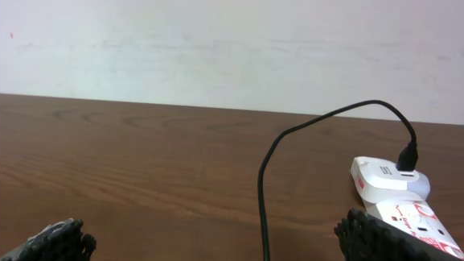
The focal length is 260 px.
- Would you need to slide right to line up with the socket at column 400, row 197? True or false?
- true
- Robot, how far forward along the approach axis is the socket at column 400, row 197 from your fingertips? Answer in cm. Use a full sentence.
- The remaining forward travel before the fingers are even with the socket at column 400, row 197 is 17.8 centimeters.
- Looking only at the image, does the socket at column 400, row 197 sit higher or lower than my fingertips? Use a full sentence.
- The socket at column 400, row 197 is higher in the image.
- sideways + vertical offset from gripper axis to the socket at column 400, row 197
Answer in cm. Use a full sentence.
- The sideways and vertical offset from the gripper's axis to the socket at column 400, row 197 is 22.7 centimeters right and 11.1 centimeters down.
